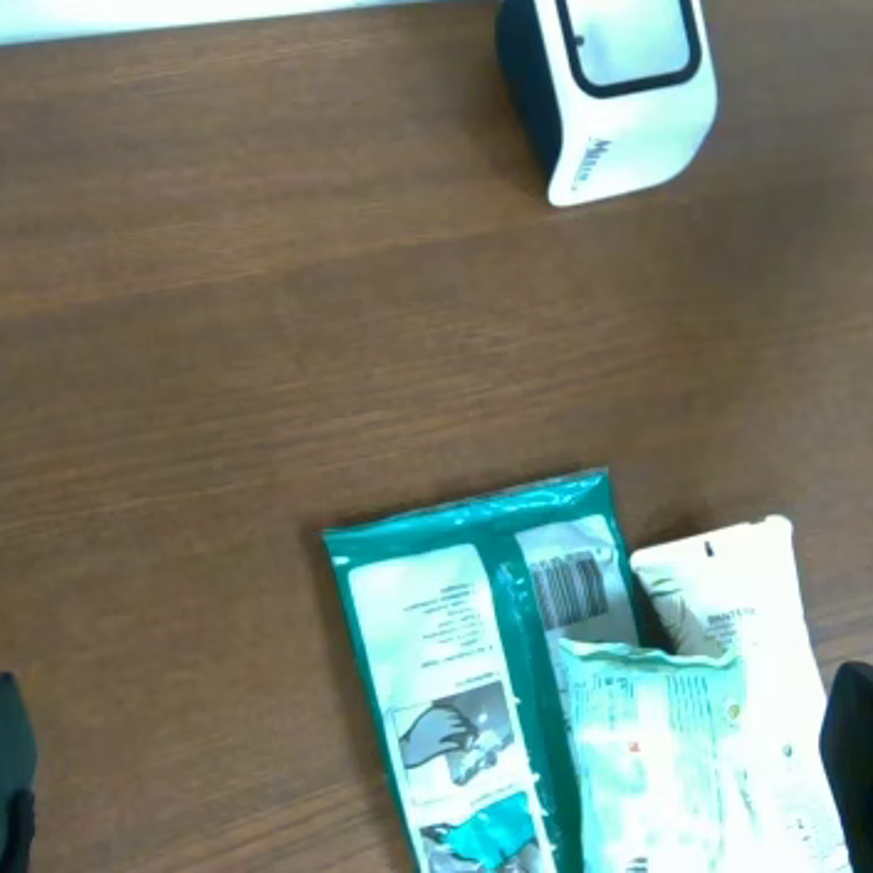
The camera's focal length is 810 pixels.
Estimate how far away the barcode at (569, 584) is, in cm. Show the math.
Actual size ≈ 2.8 cm
Opposite edges: (562, 558), (578, 618)
Size in the image = √((578 - 562)² + (618 - 558)²) = 62 px
Distance from the camera = focal length × actual size / size in the image = 810 × 2.8 / 62 = 36.6 cm
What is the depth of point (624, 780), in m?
0.337
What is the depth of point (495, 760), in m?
0.342
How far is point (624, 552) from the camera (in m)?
0.390
